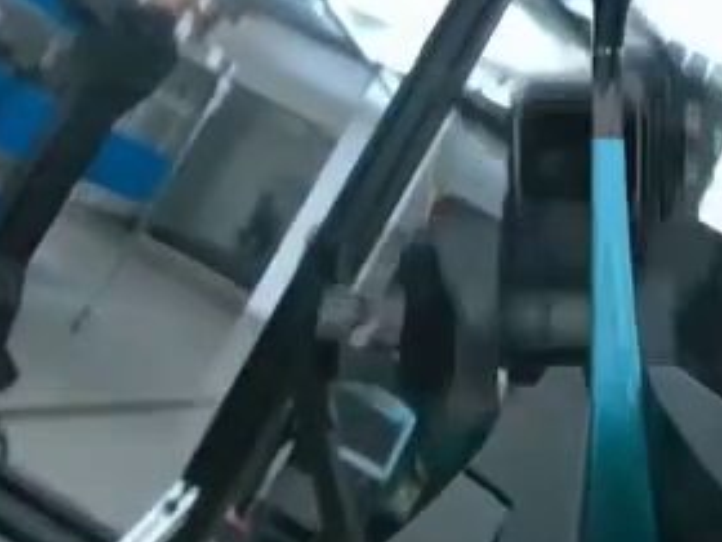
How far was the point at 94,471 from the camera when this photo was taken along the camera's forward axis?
3.151m

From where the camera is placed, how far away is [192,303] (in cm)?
501.7

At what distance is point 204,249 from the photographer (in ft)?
15.819

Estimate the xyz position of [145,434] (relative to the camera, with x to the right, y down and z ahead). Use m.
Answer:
(-0.851, 0.668, 3.646)

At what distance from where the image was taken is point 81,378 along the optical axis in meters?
3.908

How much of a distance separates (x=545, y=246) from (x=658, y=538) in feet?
0.658

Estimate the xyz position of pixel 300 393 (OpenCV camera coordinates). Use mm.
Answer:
(-41, 90, 637)

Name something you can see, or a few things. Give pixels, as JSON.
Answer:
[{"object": "blue-handled spoon", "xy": [607, 305]}]

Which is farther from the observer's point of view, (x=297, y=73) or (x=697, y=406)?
(x=297, y=73)

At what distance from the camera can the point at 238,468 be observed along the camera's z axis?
0.653 m

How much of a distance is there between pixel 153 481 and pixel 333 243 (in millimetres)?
2844

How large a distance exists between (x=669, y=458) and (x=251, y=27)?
192.02 inches

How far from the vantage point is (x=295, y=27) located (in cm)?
469.1

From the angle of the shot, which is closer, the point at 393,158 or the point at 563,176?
the point at 563,176

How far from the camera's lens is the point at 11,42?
12.418 ft

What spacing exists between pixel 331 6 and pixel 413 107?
422.1 cm

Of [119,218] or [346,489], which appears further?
[119,218]

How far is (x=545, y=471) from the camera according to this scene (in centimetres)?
7.2
